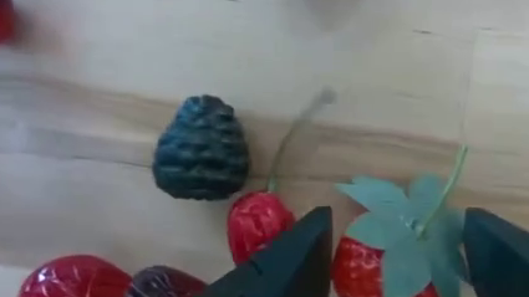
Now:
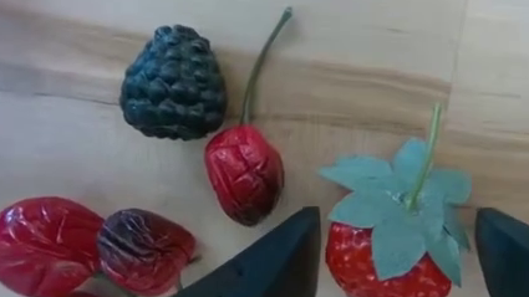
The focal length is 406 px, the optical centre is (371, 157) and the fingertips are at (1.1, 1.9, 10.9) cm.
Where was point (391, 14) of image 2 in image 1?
[403, 81]
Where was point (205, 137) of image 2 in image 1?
[229, 198]
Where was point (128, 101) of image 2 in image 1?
[162, 167]
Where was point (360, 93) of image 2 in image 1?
[375, 155]
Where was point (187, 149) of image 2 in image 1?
[211, 209]
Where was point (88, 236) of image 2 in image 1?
[116, 294]
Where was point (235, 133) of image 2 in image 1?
[259, 195]
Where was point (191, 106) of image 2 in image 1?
[218, 171]
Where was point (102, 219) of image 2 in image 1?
[129, 277]
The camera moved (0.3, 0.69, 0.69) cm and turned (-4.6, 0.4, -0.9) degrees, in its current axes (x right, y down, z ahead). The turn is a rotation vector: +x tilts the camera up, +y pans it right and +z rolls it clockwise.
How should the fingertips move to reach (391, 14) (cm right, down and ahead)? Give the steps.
Match in image 1: (403, 81)
Lens distortion: small
Without the rotation = (403, 81) rotated by (4.6, -0.4, 0.9) degrees = (402, 47)
Shift in y = 47 − 14 = 33 px
Pixels from centre = 47 − 157 = -110 px
Depth = (focal length × move down − pixels from centre × move ahead) ÷ shift = (406 × 0.69 − (-110) × 0.69) ÷ 33 = (280.14 − (-75.9)) ÷ 33 = 356.04 ÷ 33 = 10.8 cm
Right of the camera = (x − centre x) × depth ÷ focal length = (391 − 371) × 10.8 ÷ 406 = 0.5 cm
Down from the camera = (y − centre y) × depth ÷ focal length = (14 − 157) × 10.8 ÷ 406 = -3.8 cm
From the fingertips = (right, down, depth) − fingertips = (0.5, -3.8, 10.8) − (1.1, 1.9, 10.9) = (-0.6, -5.7, -0.1) cm
Between the fingers? no
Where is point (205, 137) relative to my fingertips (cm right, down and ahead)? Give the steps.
Match in image 1: (229, 198)
Lens distortion: small
Without the rotation = (229, 198) rotated by (4.6, -0.4, 0.9) degrees = (226, 163)
Shift in y = 163 − 137 = 26 px
Pixels from centre = 163 − 157 = 6 px
Depth = (focal length × move down − pixels from centre × move ahead) ÷ shift = (406 × 0.69 − 6 × 0.69) ÷ 26 = (280.14 − 4.14) ÷ 26 = 276 ÷ 26 = 10.6 cm
Right of the camera = (x − centre x) × depth ÷ focal length = (205 − 371) × 10.6 ÷ 406 = -4.3 cm
Down from the camera = (y − centre y) × depth ÷ focal length = (137 − 157) × 10.6 ÷ 406 = -0.5 cm
From the fingertips = (right, down, depth) − fingertips = (-4.3, -0.5, 10.6) − (1.1, 1.9, 10.9) = (-5.4, -2.4, -0.3) cm
Between the fingers? no
